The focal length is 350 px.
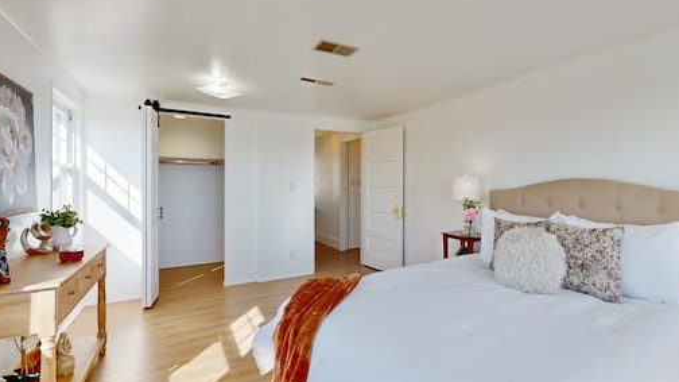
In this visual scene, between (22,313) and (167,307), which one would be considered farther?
(167,307)

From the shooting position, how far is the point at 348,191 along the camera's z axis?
7257 millimetres

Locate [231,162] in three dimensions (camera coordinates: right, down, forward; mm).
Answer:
(-1395, -380, 4816)

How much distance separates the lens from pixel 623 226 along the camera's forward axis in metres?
2.06

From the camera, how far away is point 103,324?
9.93 ft

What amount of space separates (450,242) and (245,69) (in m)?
2.89

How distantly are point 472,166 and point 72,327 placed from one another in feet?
13.7

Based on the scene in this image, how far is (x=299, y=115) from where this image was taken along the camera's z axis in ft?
16.8

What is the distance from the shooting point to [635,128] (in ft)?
7.60

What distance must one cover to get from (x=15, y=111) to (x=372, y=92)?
281 centimetres

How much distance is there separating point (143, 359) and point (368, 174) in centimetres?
353

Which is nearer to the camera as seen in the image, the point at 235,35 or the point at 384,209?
the point at 235,35

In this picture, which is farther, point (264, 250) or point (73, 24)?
point (264, 250)

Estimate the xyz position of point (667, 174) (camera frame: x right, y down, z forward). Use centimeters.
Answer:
(221, -11, 216)

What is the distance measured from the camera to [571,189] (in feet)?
8.65

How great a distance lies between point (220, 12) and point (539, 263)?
93.8 inches

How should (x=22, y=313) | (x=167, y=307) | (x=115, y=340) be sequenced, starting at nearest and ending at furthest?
(x=22, y=313)
(x=115, y=340)
(x=167, y=307)

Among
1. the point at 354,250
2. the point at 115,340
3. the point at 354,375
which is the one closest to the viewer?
the point at 354,375

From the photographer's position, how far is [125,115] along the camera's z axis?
4262 millimetres

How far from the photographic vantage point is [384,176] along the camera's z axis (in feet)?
16.7

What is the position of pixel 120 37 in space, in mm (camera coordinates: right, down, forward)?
(-1475, -1053, 2551)

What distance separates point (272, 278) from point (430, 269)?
303cm

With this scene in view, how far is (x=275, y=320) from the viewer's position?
2.14 metres
